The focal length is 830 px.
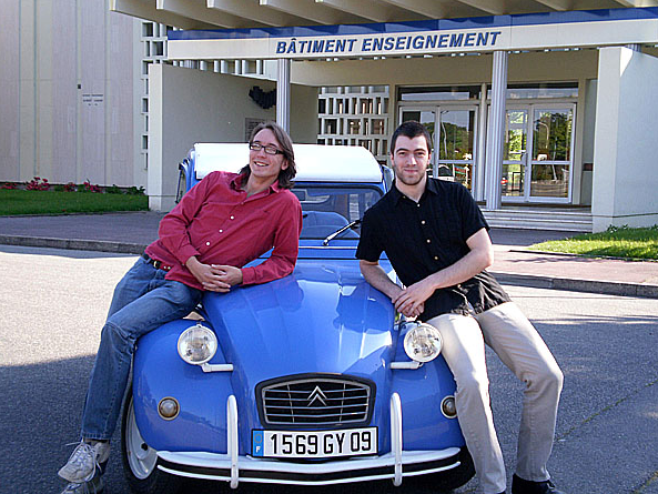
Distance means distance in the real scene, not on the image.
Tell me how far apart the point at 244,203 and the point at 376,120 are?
22.7 meters

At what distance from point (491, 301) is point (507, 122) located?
2113 cm

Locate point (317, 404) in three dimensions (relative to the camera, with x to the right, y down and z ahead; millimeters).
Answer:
(-49, 689, 3613)

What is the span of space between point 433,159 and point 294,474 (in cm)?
2298

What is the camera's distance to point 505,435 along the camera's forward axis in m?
5.00

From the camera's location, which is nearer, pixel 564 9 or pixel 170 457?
pixel 170 457

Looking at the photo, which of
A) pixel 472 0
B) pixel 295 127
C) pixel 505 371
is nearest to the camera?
pixel 505 371

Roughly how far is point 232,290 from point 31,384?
7.29 ft

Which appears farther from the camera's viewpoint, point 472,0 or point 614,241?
point 472,0

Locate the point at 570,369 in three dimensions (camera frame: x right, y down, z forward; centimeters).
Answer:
(190, 96, 651)

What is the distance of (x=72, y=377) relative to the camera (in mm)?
6055

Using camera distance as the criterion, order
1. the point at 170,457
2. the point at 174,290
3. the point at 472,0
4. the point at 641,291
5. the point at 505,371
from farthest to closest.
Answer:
the point at 472,0, the point at 641,291, the point at 505,371, the point at 174,290, the point at 170,457

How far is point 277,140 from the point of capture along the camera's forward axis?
472 cm

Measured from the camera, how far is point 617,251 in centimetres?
1391

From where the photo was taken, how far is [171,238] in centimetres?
469

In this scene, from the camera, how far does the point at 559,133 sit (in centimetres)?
2376

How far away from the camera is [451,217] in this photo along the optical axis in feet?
14.4

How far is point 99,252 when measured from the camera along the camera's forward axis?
14503 millimetres

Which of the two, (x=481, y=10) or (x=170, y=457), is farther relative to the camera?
(x=481, y=10)

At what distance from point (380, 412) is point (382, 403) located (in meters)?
0.04

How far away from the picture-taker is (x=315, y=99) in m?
27.3

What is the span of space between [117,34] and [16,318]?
22.9 m

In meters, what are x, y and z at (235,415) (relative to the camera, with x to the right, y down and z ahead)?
(-0.40, 0.72, 3.54)
